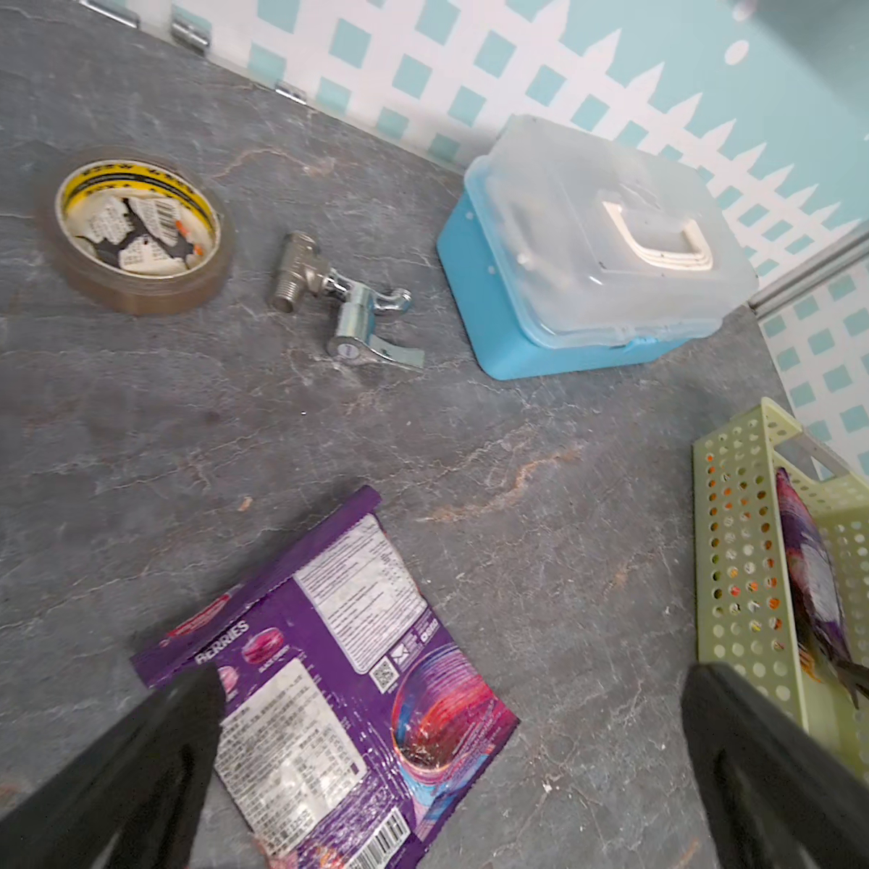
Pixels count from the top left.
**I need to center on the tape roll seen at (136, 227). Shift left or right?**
Left

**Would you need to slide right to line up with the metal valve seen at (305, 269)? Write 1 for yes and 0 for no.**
0

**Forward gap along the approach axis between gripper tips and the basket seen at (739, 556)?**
0.255 meters

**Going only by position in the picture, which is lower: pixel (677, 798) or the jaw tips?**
Pixel (677, 798)

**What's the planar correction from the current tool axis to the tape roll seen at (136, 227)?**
Left 0.181 meters, up 0.054 meters

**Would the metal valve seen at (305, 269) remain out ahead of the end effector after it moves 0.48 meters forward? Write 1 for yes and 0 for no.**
0

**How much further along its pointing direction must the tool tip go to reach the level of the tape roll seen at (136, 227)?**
0.241 meters

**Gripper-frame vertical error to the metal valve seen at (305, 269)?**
Up 0.025 meters

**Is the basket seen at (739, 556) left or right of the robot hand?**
Right

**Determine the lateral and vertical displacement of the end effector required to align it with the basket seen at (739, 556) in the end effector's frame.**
Right 0.249 meters, down 0.193 meters

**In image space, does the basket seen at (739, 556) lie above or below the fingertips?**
Above

